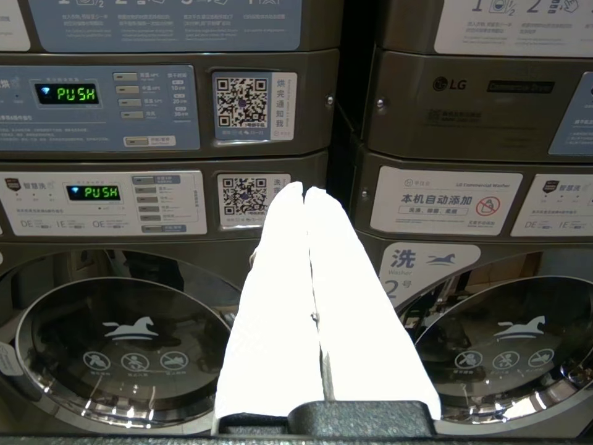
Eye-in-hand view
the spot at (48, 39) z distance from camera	41.8 centimetres.
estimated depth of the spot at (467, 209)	59.9 centimetres.
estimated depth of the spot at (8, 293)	65.2 centimetres.
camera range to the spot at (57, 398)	79.5 centimetres.
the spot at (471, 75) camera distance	48.7 centimetres.
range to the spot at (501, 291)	72.1 centimetres.
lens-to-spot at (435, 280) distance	67.7 centimetres.
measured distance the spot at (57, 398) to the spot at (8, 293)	28.1 centimetres.
